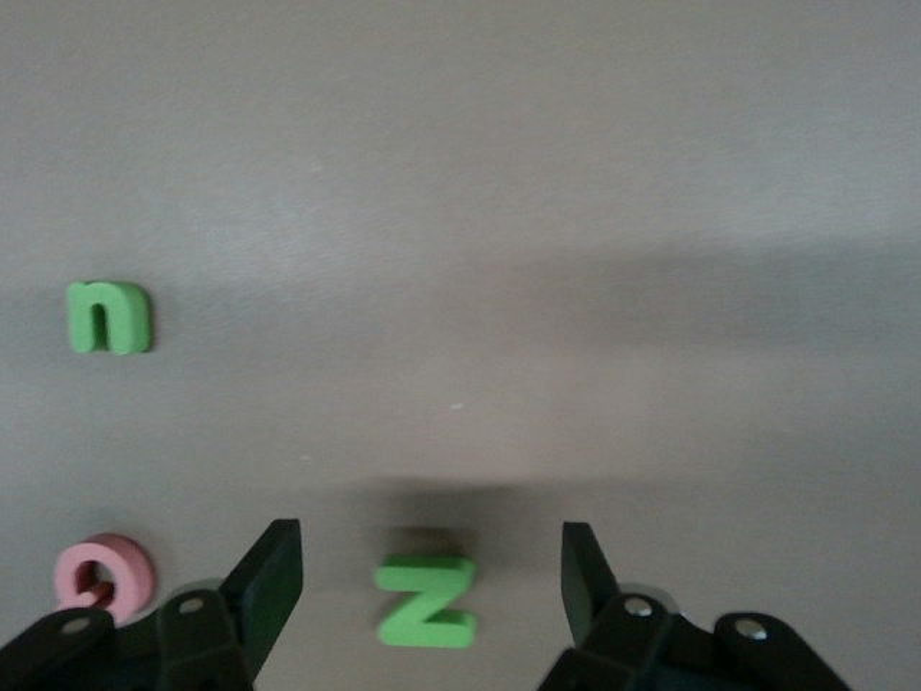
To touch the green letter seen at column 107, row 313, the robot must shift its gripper 0.11 metres to the left, 0.07 metres up and 0.03 metres forward.
